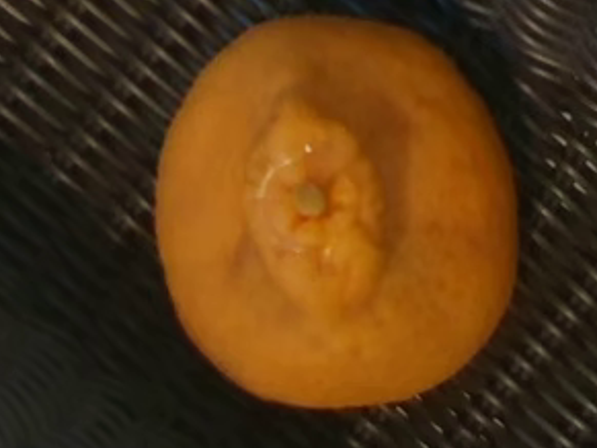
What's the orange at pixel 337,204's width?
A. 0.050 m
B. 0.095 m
B. 0.095 m
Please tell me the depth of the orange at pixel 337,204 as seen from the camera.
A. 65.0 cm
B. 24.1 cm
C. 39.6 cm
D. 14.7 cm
B. 24.1 cm
